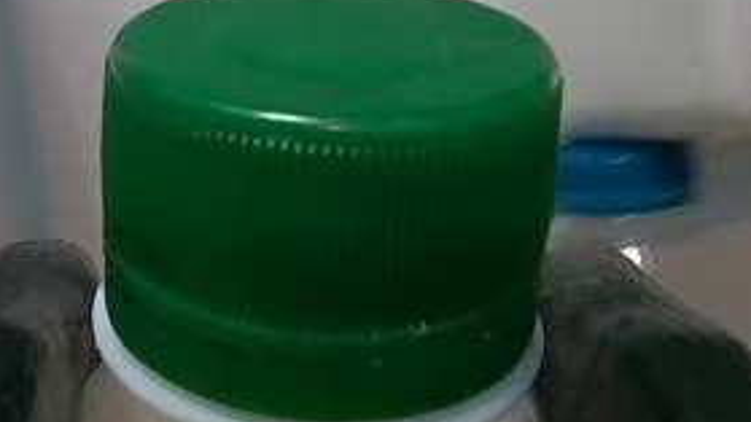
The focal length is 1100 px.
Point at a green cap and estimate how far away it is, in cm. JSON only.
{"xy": [332, 149], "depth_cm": 6.1}
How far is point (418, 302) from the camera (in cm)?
6.6
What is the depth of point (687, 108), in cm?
18.3
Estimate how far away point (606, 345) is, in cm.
7.4
